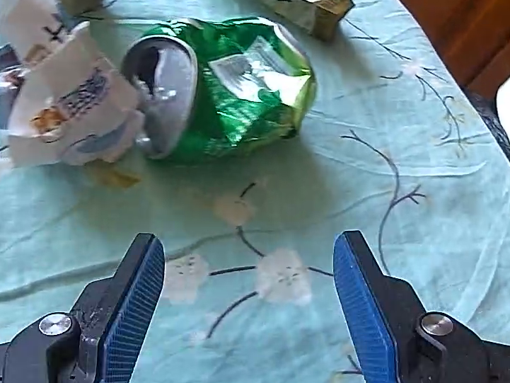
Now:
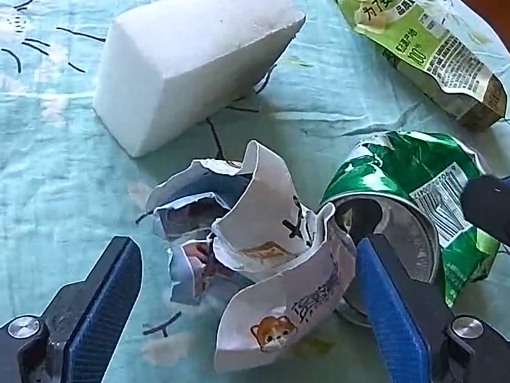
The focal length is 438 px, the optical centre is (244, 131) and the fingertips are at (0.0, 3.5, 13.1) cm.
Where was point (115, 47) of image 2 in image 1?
out of view
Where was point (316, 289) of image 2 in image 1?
[78, 87]
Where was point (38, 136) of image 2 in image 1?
out of view
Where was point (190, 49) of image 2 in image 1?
out of view
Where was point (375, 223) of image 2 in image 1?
[154, 64]
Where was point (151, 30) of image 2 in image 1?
out of view
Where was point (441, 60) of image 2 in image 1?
out of view
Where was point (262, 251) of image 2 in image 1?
[36, 56]
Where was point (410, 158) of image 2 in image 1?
[218, 36]
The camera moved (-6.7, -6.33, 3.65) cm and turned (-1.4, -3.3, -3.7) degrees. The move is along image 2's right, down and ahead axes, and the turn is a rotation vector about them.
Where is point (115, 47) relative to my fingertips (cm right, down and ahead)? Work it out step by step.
Match in image 1: out of view, so can't triangulate
Depth by eye ≈ 12.8 cm
Right of the camera ≈ -3.9 cm
Down from the camera ≈ -2.6 cm
Offset = (right, down, depth) - fingertips = (-3.9, -2.6, 12.8) - (0.0, 3.5, 13.1) = (-3.9, -6.1, -0.3) cm
Between the fingers? no
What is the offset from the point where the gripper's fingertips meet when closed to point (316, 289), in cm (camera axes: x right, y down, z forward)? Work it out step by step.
Match in image 1: (78, 87)
Lens distortion: small
Corrected for the turn = (78, 87) rotated by (1.4, 3.3, 3.7) degrees = (109, 67)
Disparity in y = 67 - 289 = -222 px
Pixels from centre = 67 - 131 = -64 px
Depth = (focal length * move down - pixels from centre * move ahead) / disparity = (438 * (-6.33) - (-64) * 3.65) / (-222) = (-2772.54 - (-233.6)) / (-222) = -2538.94 / (-222) = 11.4 cm
Right of the camera ≈ 2.0 cm
Down from the camera ≈ 4.3 cm
Offset = (right, down, depth) - fingertips = (2.0, 4.3, 11.4) - (0.0, 3.5, 13.1) = (2.0, 0.8, -1.7) cm
Between the fingers? maybe
